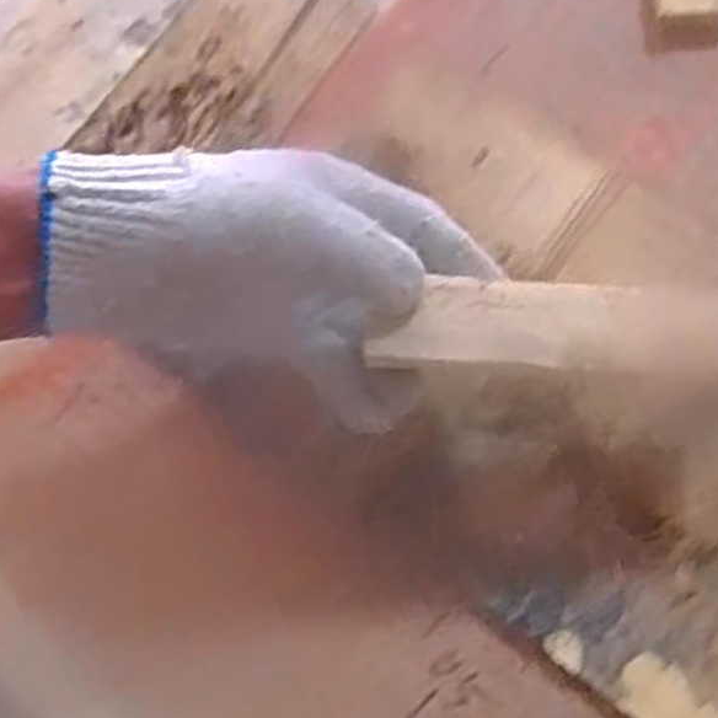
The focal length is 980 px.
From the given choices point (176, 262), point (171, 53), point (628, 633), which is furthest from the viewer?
point (171, 53)

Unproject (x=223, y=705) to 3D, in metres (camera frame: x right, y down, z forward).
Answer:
(-0.057, 0.149, 0.443)

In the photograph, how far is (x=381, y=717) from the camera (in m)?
0.442

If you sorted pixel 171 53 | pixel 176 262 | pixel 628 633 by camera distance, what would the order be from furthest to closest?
pixel 171 53 → pixel 628 633 → pixel 176 262

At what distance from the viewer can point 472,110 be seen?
0.470 metres

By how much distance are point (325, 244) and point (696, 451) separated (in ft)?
0.665

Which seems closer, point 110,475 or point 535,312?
point 535,312

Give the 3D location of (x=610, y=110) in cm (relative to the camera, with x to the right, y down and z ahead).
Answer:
(12.3, -12.2, 46.3)

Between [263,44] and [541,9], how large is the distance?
14.0 cm

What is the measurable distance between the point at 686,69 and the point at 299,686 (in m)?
0.343

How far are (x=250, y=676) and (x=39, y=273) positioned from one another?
0.658 ft

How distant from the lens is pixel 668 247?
1.488 ft

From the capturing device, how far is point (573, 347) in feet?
1.213

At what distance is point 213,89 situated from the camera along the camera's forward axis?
1.597 ft

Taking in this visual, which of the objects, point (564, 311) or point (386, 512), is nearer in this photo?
point (564, 311)

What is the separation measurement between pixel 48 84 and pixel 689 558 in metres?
0.392

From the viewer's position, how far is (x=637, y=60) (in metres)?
0.466

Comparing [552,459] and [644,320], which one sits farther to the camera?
[552,459]

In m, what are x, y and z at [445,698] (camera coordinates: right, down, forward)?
(0.039, 0.150, 0.441)

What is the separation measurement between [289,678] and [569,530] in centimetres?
13.9

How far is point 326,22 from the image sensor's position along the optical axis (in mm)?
483

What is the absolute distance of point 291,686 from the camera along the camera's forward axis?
1.460 feet

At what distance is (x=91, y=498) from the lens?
47.4 centimetres
